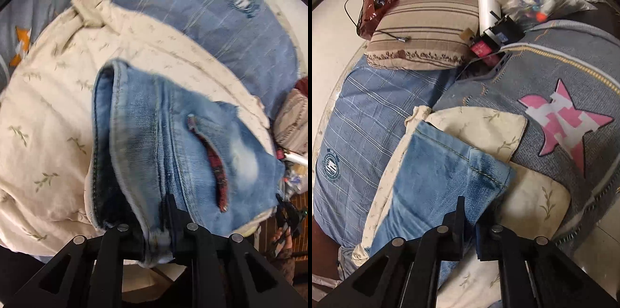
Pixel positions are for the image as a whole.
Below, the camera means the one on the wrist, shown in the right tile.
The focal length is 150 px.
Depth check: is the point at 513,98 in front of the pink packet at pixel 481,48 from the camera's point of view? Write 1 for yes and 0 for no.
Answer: 1
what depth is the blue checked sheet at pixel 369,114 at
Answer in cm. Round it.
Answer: Approx. 45 cm
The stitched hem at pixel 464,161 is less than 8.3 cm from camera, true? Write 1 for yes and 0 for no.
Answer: 0
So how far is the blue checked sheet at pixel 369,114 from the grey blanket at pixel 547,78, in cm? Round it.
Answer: Approx. 55 cm
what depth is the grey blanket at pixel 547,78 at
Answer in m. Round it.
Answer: Approx. 0.14 m
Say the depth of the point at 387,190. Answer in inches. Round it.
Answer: Approx. 16 in
